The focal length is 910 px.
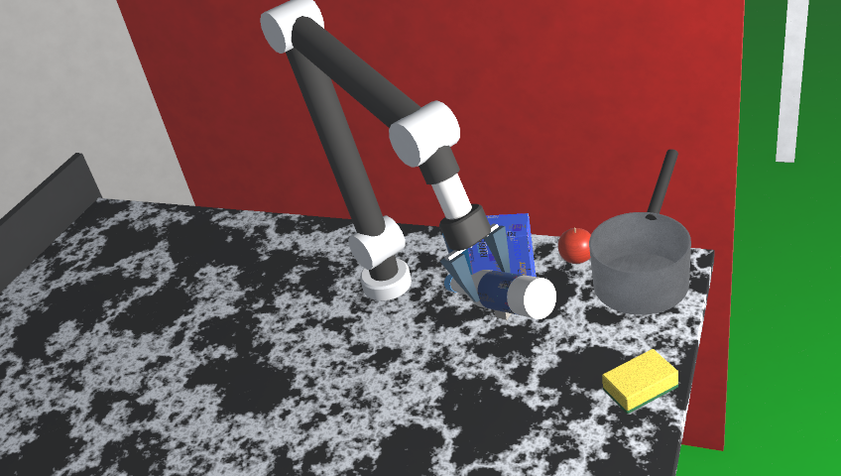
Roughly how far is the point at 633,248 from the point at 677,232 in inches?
3.98

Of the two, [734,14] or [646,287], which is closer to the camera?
[646,287]

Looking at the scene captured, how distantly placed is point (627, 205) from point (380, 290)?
0.68 m

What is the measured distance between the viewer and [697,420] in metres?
2.41

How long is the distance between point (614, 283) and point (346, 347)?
0.48 meters

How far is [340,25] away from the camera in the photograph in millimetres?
2031

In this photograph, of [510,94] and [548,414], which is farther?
[510,94]

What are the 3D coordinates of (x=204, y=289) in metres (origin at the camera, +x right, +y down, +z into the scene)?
(-0.431, 0.102, 1.823)

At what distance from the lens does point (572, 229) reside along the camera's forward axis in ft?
5.50

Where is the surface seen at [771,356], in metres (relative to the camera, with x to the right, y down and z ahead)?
(1.030, 0.348, 2.681)

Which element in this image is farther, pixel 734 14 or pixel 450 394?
pixel 734 14

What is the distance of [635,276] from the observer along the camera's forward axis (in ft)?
4.93

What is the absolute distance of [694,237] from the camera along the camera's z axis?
80.78 inches

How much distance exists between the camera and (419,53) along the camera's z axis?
200.4 cm

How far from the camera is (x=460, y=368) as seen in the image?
60.13 inches

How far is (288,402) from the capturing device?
153.2 centimetres

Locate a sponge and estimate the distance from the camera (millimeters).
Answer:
[640,381], 1393 millimeters

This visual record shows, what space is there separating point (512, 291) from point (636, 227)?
16.34 inches
